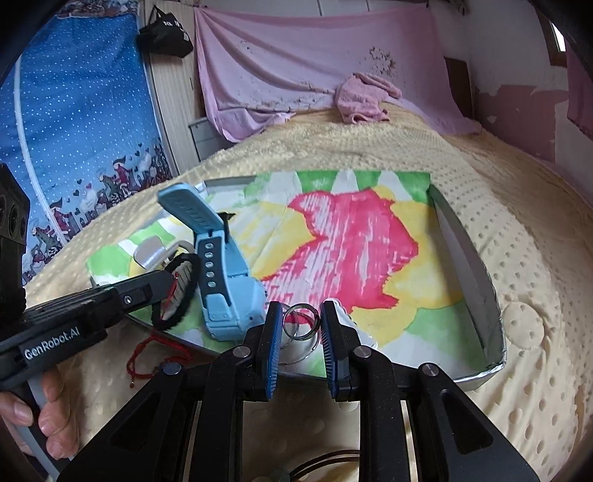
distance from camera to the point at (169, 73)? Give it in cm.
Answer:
91.6 cm
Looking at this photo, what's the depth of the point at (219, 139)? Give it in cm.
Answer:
122.8 cm
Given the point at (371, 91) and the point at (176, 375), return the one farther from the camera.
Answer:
the point at (371, 91)
